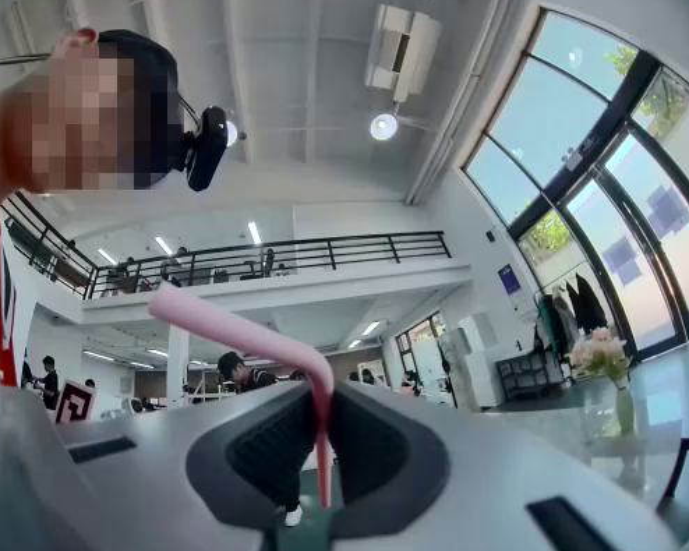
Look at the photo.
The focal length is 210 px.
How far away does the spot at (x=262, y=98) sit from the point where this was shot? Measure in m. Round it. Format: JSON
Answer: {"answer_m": 3.6}
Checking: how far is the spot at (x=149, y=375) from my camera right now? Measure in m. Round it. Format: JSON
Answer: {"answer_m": 5.9}
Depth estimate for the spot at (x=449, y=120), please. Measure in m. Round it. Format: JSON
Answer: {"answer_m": 3.4}
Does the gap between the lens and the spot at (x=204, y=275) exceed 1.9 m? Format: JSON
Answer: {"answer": true}
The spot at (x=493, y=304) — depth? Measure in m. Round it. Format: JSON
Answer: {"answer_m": 3.7}
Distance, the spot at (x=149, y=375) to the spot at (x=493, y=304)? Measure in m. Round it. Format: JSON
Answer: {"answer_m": 11.4}
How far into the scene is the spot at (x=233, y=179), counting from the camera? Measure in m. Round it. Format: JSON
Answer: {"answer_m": 4.7}
